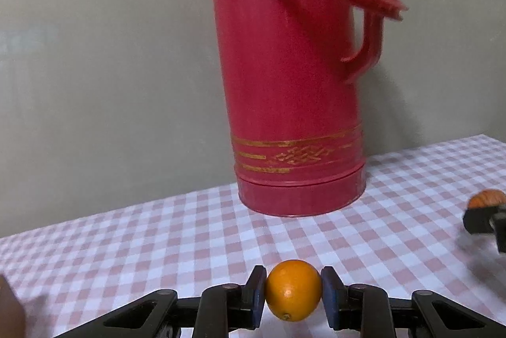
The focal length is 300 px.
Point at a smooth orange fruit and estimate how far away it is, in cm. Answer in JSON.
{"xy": [293, 285], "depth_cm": 13.5}
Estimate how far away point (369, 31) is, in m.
0.219
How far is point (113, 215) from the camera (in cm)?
33.8
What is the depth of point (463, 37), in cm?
41.0
